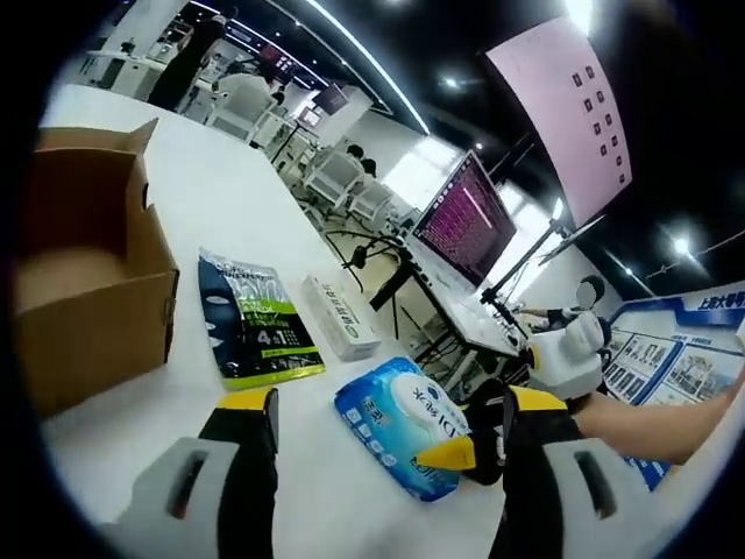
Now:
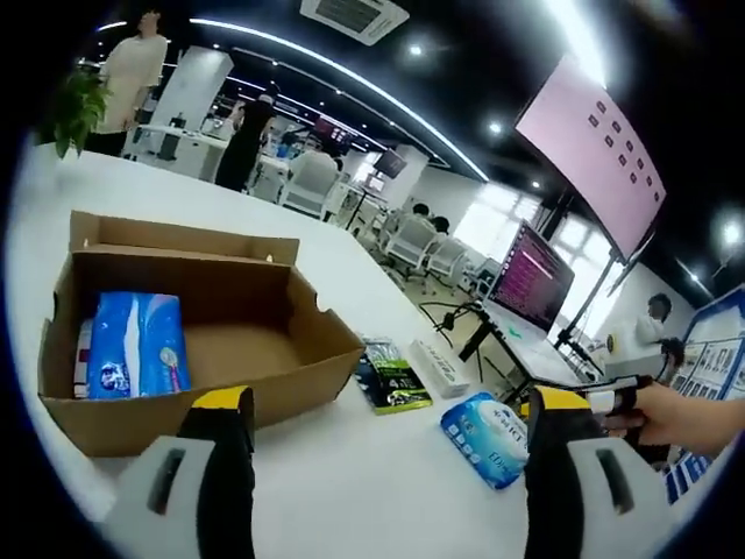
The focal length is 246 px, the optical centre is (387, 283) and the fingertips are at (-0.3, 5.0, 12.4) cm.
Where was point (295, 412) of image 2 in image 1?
[109, 382]
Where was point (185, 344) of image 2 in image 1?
out of view
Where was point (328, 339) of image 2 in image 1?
[143, 254]
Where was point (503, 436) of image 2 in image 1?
[430, 430]
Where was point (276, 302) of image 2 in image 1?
[117, 212]
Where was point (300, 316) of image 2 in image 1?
[129, 224]
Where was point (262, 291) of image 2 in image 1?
[99, 195]
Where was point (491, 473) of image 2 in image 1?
[414, 481]
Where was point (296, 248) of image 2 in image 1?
[151, 133]
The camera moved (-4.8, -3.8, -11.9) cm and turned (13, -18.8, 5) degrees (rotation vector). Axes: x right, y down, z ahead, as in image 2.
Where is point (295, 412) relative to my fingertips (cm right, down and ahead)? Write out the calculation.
In image 1: (109, 382)
Lens distortion: too large to triangulate
Depth by eye ≈ 21.0 cm
Right of the camera ≈ -9.3 cm
Down from the camera ≈ 13.0 cm
From the fingertips = (right, down, depth) - fingertips = (-9.3, 13.0, 21.0) - (-0.3, 5.0, 12.4) = (-9.0, 8.0, 8.6) cm
If I closed now, would that point be between the fingertips? no
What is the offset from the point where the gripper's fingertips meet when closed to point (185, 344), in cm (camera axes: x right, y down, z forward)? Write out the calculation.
In image 1: out of view, so can't triangulate
Depth by eye ≈ 19.3 cm
Right of the camera ≈ -21.9 cm
Down from the camera ≈ 6.6 cm
From the fingertips = (right, down, depth) - fingertips = (-21.9, 6.6, 19.3) - (-0.3, 5.0, 12.4) = (-21.6, 1.6, 6.9) cm
If I closed now, would that point be between the fingertips? no
